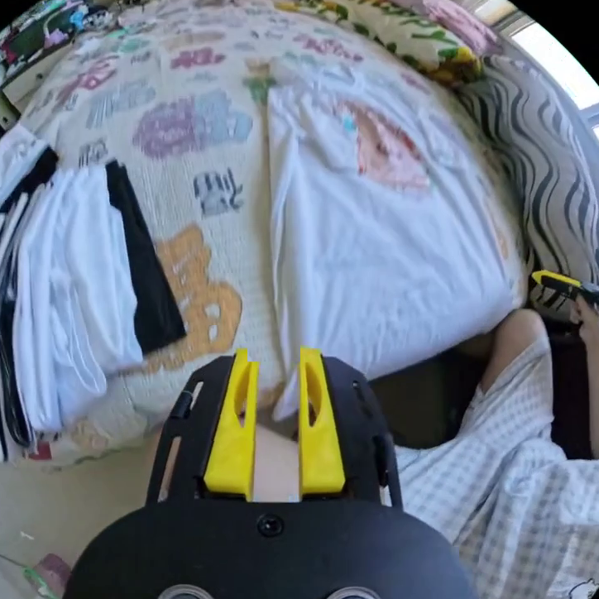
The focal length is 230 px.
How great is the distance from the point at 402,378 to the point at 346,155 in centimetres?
37.6

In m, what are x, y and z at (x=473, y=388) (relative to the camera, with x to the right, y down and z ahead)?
(0.388, 0.173, 0.402)

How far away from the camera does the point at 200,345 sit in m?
0.224

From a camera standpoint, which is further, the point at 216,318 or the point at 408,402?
the point at 408,402

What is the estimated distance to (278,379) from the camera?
0.808 ft

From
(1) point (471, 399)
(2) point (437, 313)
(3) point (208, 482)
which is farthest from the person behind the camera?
(1) point (471, 399)

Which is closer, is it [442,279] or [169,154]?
[169,154]

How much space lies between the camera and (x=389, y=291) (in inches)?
11.84

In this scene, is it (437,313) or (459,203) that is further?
(459,203)

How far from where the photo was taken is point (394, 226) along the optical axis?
32.3 cm

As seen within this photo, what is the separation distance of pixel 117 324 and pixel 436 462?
1.258 ft

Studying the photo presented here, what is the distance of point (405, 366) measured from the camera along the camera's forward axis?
1.134 ft

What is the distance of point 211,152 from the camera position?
0.879 feet

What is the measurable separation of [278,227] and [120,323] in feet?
0.649

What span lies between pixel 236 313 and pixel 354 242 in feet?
0.571

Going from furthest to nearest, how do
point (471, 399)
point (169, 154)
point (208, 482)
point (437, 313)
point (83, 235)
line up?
point (471, 399) > point (437, 313) > point (169, 154) > point (83, 235) > point (208, 482)

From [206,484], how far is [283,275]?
9.06 inches

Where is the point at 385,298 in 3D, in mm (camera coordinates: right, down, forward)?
(113, -4, 297)

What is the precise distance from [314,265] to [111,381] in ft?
0.878

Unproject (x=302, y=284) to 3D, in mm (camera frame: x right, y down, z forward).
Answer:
(3, -18, 268)

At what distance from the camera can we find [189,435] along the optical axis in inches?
2.45

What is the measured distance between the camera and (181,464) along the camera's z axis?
0.052 meters

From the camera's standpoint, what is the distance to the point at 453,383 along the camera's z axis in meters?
0.403
